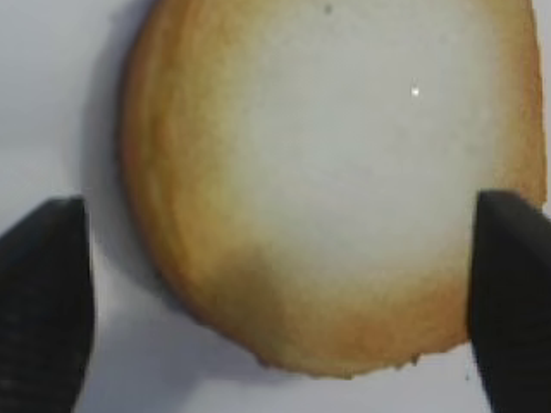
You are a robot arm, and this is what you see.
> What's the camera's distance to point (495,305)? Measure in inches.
Somewhere near 4.5 inches.
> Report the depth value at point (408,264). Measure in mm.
Around 164 millimetres.
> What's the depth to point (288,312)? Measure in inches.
Point (288,312) sits about 6.0 inches away.
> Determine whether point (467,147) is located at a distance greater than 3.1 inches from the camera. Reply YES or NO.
YES
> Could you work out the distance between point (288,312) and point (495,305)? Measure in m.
Close to 0.047 metres.
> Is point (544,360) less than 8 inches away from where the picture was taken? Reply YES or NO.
YES
